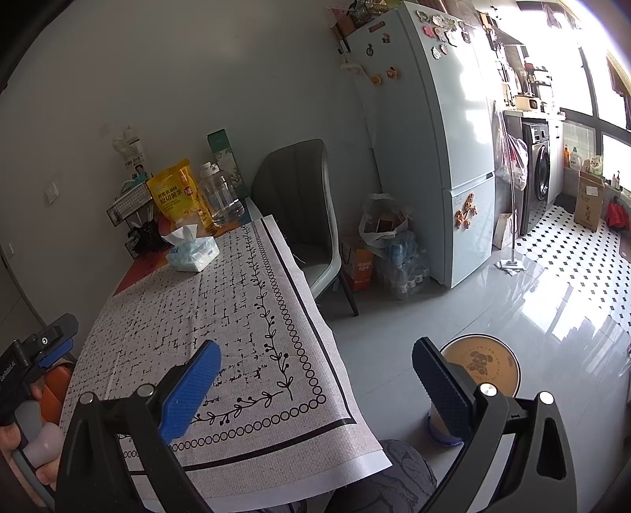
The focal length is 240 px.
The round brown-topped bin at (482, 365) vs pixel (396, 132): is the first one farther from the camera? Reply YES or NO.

NO

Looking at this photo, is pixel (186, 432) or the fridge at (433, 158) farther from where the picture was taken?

the fridge at (433, 158)

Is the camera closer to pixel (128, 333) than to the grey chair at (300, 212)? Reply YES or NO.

YES

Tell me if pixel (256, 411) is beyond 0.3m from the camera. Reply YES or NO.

NO

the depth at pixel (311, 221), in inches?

about 40.0in

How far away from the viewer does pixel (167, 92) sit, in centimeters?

about 75.8cm

